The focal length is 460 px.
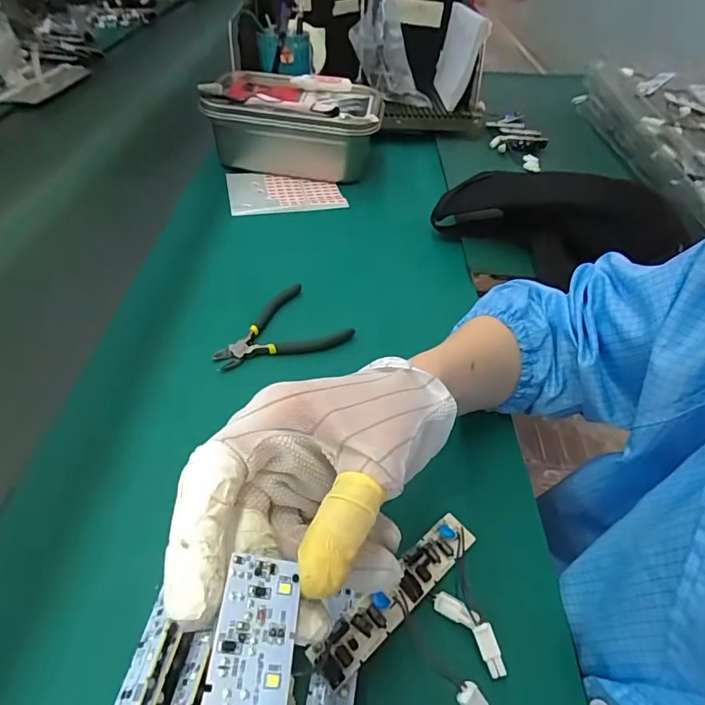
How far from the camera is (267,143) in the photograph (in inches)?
25.24

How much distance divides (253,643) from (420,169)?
0.713m

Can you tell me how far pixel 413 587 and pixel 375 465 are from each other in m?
0.150

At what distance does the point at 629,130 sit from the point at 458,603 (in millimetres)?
772

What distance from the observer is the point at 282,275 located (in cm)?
62.2

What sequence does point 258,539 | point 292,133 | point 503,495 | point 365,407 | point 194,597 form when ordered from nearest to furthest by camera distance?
point 194,597
point 258,539
point 365,407
point 503,495
point 292,133

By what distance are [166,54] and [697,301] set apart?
134.6 cm

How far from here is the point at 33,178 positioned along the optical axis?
74.1 centimetres

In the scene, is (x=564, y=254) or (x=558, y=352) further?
(x=564, y=254)

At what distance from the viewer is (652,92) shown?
2.388ft

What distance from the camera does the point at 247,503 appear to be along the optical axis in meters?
0.170

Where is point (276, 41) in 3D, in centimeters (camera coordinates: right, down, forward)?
(-11.9, -48.9, 72.7)

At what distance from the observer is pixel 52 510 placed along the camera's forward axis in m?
0.489

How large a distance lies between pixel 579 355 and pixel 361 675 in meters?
0.241

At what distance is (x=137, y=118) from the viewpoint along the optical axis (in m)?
0.832

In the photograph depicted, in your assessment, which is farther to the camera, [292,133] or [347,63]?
[347,63]

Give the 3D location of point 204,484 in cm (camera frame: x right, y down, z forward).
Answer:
(-4.9, 4.3, 15.1)

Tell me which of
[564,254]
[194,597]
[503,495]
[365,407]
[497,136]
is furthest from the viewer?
[497,136]

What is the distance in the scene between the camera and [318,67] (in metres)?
0.898

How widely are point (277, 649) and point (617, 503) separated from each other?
276 millimetres

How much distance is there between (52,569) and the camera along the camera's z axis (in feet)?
1.586

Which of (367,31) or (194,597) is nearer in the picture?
(194,597)

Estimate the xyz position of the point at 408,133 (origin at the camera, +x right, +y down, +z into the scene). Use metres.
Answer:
(0.095, -0.372, 0.782)
